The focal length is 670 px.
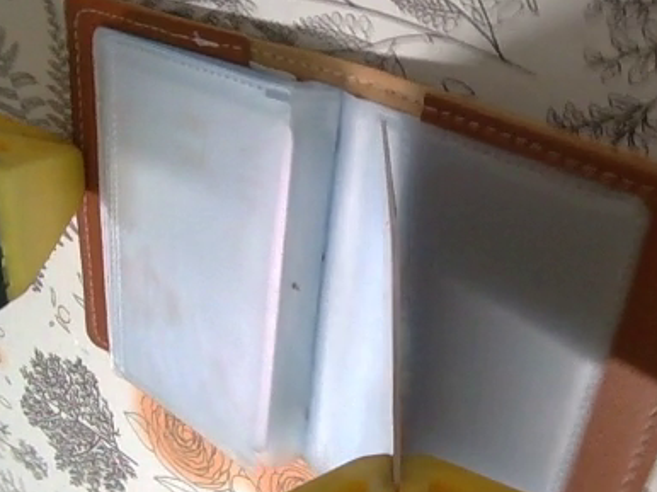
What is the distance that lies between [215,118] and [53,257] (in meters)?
0.103

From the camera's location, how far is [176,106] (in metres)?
0.146

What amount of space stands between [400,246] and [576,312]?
3.6 cm

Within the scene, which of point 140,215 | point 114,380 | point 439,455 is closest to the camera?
point 439,455

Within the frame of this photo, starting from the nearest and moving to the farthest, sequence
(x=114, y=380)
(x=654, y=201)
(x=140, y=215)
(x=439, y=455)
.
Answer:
(x=654, y=201), (x=439, y=455), (x=140, y=215), (x=114, y=380)

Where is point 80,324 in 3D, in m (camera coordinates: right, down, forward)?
(-0.079, 0.025, 0.221)

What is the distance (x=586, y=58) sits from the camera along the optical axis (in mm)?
106

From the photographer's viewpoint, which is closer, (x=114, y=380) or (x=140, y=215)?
(x=140, y=215)

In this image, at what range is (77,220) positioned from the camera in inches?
7.85

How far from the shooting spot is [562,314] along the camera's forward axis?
0.118m

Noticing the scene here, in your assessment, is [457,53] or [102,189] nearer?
[457,53]

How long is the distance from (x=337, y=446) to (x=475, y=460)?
1.46 inches

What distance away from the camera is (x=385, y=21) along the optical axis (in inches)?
4.91

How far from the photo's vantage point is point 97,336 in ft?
0.710

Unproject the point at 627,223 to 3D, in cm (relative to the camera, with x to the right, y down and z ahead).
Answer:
(5.1, -0.4, 10.8)

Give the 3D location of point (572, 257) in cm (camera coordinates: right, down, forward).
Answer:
(4.3, 0.2, 11.4)

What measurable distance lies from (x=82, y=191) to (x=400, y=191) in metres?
0.096

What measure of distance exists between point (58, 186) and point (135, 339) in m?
0.046

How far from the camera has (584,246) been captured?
0.370 feet

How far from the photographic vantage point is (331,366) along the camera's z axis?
155 mm

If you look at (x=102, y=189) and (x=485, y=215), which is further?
(x=102, y=189)

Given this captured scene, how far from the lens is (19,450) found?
0.280 m

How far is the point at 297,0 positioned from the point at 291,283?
0.193ft
